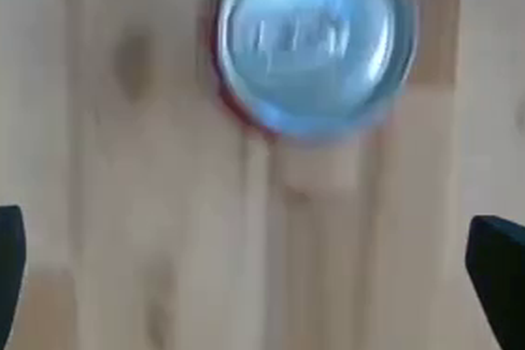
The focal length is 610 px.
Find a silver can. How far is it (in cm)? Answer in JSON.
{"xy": [314, 38], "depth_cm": 28.5}
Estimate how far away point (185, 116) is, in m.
0.291
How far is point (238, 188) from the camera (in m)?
0.294
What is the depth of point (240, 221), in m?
0.296
